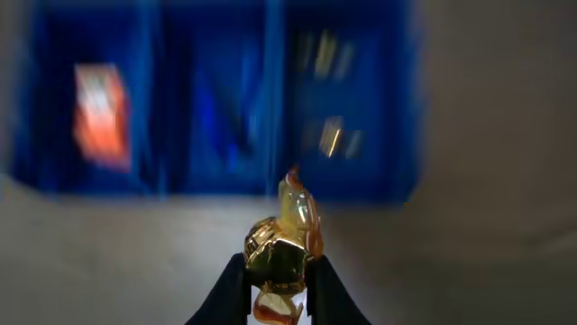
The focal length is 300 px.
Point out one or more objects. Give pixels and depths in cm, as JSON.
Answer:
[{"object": "gold-wrapped candy", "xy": [287, 236], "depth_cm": 8.7}]

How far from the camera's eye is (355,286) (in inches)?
9.97

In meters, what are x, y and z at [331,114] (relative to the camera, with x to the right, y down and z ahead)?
(0.040, -0.046, 0.268)

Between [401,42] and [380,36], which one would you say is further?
[380,36]

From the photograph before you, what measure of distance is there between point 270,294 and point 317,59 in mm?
235

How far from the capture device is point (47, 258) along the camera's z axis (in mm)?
273

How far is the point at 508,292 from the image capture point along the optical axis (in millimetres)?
245

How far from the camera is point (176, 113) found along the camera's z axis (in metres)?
0.256

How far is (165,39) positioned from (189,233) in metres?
0.166

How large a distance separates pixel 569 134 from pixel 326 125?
0.695 ft

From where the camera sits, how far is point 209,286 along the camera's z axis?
26.1cm

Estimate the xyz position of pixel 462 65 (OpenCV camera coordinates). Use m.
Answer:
(0.162, -0.092, 0.271)

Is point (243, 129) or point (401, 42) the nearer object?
point (401, 42)

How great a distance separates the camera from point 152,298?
26.3cm

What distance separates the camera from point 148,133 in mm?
217

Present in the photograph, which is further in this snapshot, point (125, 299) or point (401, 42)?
point (125, 299)

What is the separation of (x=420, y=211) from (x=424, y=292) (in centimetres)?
6.8

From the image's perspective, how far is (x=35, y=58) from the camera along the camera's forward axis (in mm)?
230
